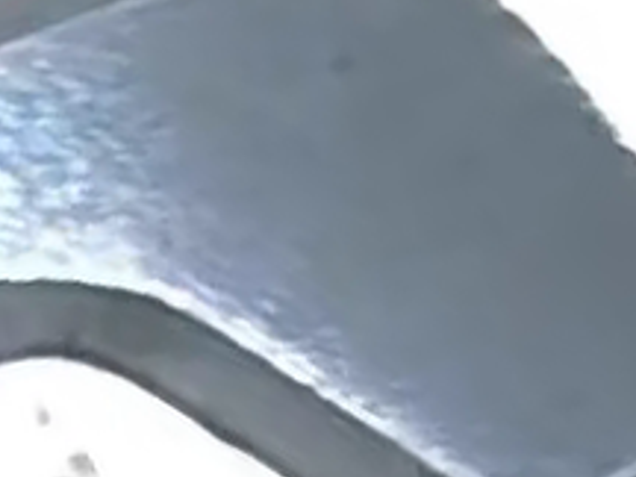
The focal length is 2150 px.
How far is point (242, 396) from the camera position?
0.24 m

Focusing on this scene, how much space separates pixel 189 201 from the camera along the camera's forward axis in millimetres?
258

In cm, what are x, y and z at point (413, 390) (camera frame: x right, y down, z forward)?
(1.1, 1.7, 24.3)

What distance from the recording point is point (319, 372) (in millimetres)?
244

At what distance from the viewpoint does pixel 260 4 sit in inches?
10.91

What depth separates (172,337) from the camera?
0.808ft

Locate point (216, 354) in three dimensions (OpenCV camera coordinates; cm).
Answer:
(-1.2, 1.3, 24.5)

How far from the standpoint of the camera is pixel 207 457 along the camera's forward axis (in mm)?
237

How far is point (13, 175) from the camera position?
0.841 ft

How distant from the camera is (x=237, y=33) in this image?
27.4 centimetres

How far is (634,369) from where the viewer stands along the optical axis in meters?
0.24
